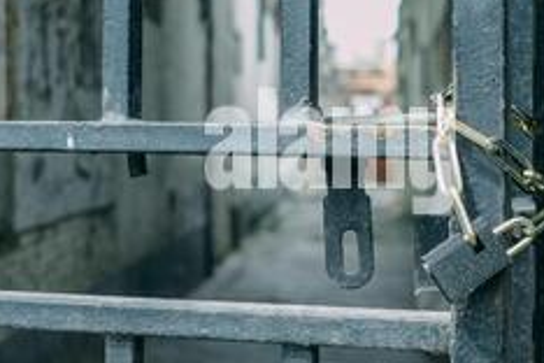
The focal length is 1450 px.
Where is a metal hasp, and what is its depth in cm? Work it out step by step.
Location: (349, 226)
Edge pixels: (345, 161), (352, 287)
Size in the image = √((352 - 345)² + (287 - 161)²) = 126 px
Physical size ≈ 8.4 cm
Depth = focal length · physical size / size in the image = 1450 · 8.4 / 126 = 96.7 cm
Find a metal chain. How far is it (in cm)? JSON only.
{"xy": [514, 168], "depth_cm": 94.1}
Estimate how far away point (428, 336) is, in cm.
95.8
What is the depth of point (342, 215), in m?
0.97
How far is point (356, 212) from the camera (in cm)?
97.1
